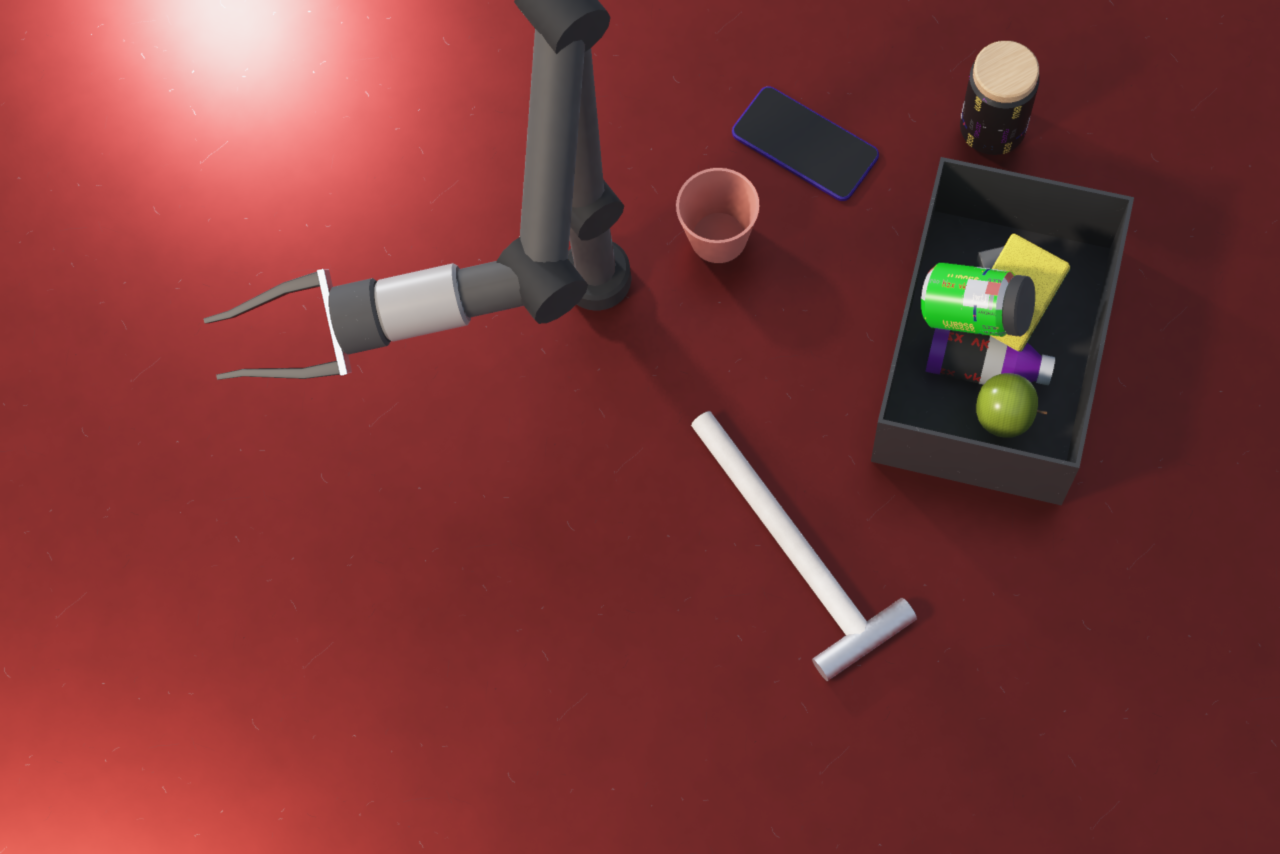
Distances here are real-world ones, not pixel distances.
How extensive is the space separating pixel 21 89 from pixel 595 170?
2.567 feet

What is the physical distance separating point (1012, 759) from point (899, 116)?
28.36 inches

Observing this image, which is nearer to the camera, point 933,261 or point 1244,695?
point 1244,695

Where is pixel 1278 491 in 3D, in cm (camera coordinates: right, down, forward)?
(65.5, 6.6, 208.4)

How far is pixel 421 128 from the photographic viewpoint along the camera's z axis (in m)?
2.28

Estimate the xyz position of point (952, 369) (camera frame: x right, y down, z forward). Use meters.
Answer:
(0.323, -0.059, 2.102)

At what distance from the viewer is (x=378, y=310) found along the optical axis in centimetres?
175.0

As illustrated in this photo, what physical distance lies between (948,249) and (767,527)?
37.3 cm

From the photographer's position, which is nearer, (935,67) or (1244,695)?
(1244,695)

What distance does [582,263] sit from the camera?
2.11 m

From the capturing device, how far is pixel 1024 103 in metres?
2.13

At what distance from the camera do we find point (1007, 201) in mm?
2143

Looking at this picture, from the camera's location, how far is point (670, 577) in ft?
6.84

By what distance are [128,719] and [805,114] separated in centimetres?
97.0

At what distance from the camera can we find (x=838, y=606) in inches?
80.34

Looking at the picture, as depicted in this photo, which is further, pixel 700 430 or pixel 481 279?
pixel 700 430

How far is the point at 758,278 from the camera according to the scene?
2194 mm

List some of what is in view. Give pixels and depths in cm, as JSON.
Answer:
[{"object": "jar", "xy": [978, 300], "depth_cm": 200.2}]
